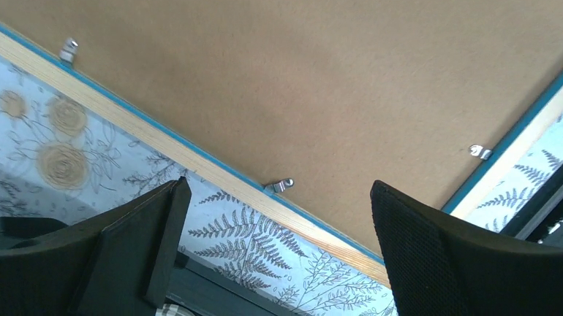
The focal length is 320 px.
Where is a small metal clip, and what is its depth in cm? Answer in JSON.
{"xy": [69, 47], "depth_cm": 20.7}
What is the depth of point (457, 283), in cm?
7.4
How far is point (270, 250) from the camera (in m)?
0.266
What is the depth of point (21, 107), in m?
0.227
